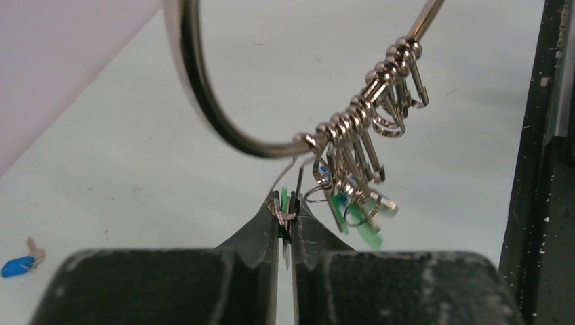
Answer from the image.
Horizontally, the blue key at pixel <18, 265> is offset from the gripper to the left.
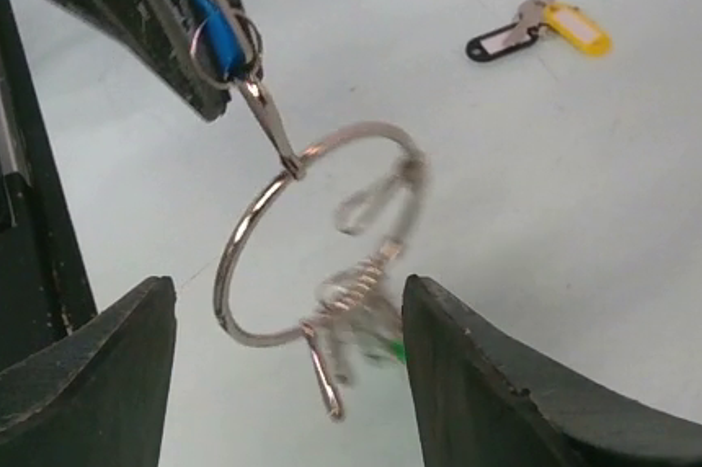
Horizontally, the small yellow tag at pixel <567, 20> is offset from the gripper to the right.
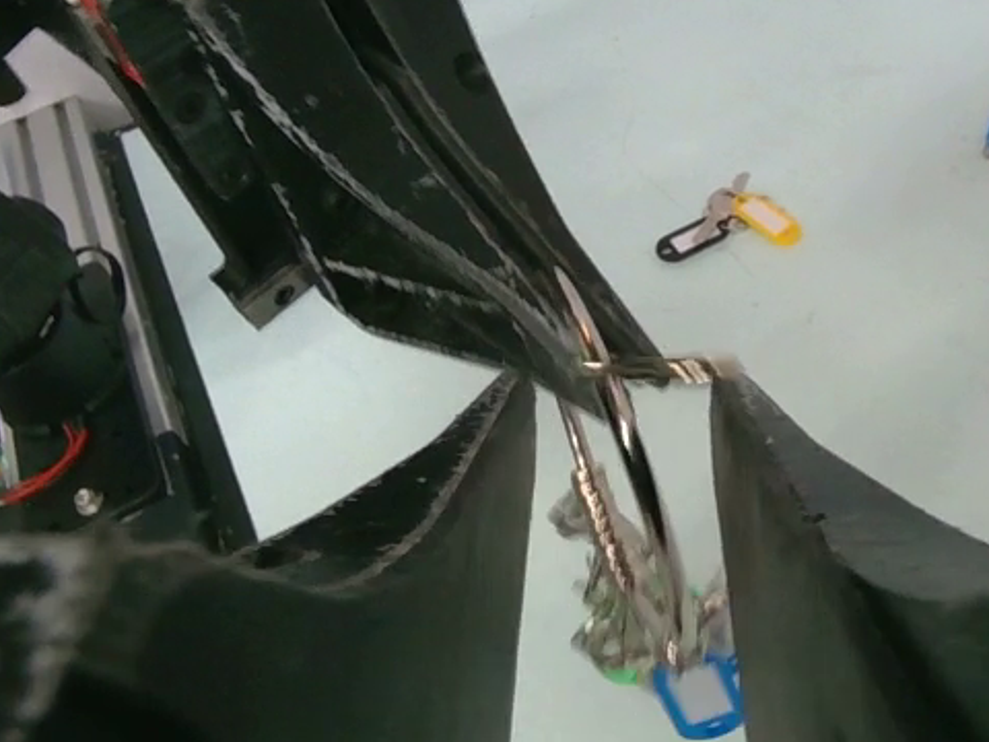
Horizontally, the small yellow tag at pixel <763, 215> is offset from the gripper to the right.
